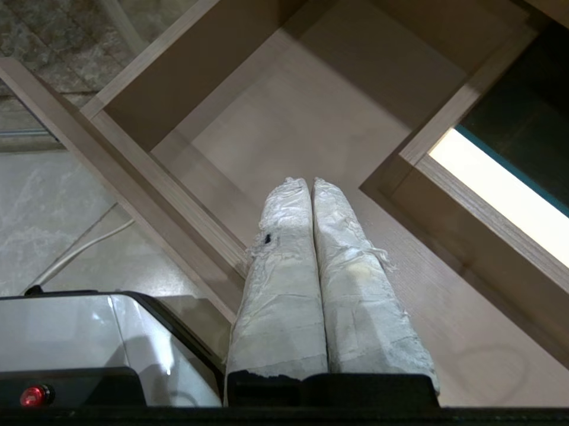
Of the spot at pixel (186, 258) and the spot at pixel (163, 201), nearest the camera position is the spot at pixel (186, 258).
Seen from the camera, the spot at pixel (430, 205) lies at a depth of 397 millimeters.
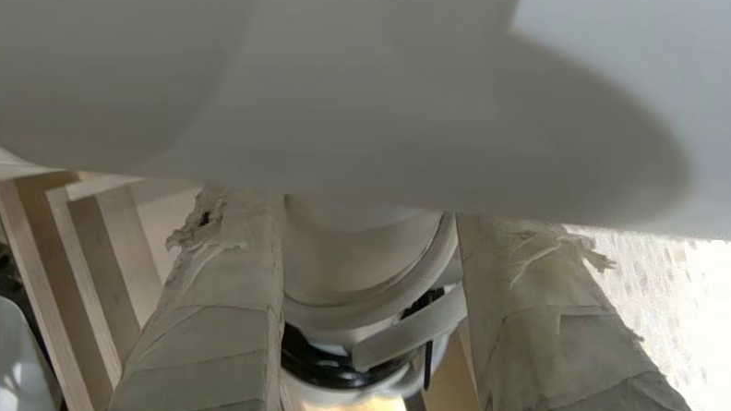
Of the spot at pixel (100, 307) and the spot at pixel (146, 271), nearest the camera position is the spot at pixel (100, 307).
Seen from the camera, the spot at pixel (118, 265) lies at a depth of 796 millimeters.
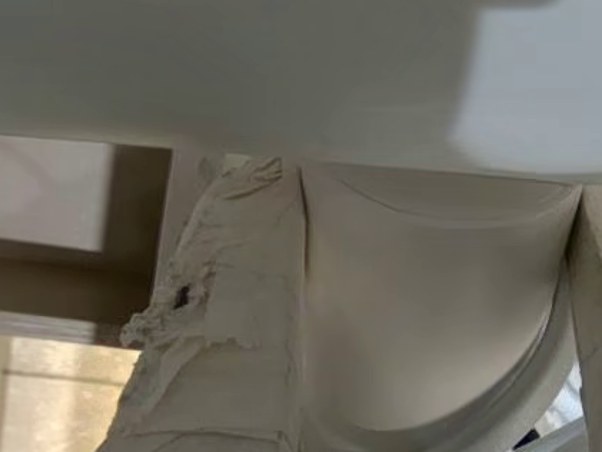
Seen from the camera, the spot at pixel (72, 178) lies at a depth of 803 millimeters.
